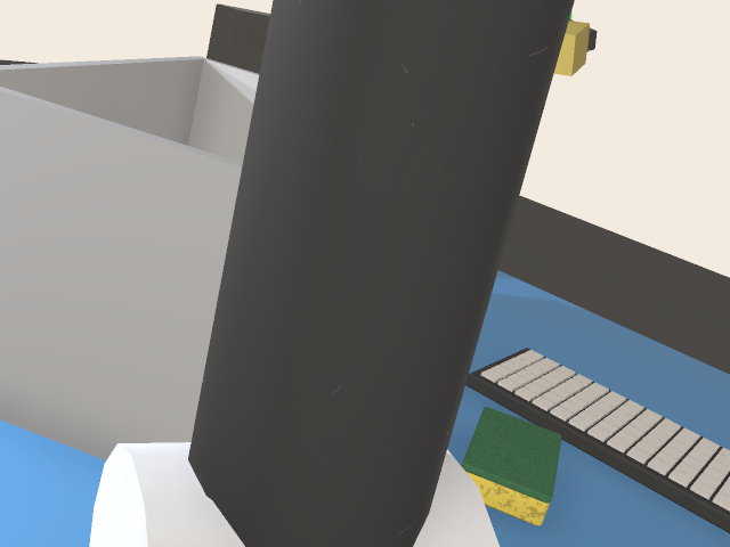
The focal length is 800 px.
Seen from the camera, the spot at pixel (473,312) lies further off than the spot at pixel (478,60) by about 3.3 centimeters.
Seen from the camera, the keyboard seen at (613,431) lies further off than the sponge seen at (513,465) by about 12.2 centimeters.
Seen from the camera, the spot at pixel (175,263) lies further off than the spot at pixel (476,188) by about 26.8 centimeters.
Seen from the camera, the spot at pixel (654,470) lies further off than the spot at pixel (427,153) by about 48.5 centimeters.
